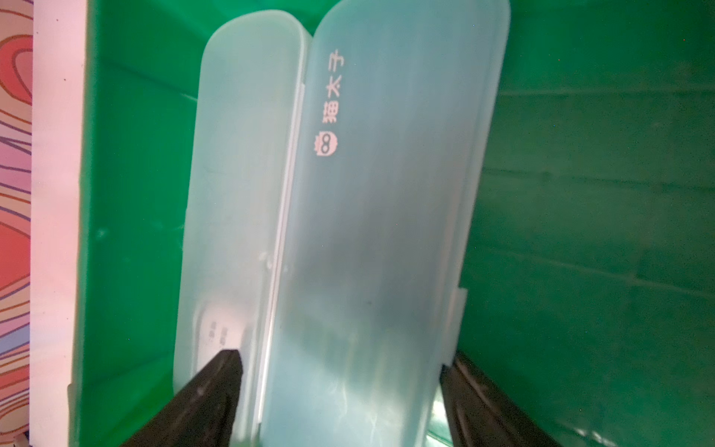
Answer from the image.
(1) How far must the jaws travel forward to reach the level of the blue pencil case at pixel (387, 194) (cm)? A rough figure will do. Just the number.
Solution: 3
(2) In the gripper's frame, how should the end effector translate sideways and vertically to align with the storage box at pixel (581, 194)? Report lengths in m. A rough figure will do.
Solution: right: 0.08 and up: 0.06
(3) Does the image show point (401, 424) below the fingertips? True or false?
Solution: true
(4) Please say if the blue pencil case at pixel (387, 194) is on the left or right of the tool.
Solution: right
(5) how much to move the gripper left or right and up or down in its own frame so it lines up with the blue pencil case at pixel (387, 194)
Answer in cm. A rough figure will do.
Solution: right: 1 and up: 5
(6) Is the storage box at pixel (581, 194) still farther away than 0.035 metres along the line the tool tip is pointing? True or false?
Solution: false
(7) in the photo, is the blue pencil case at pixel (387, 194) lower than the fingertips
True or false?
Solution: false
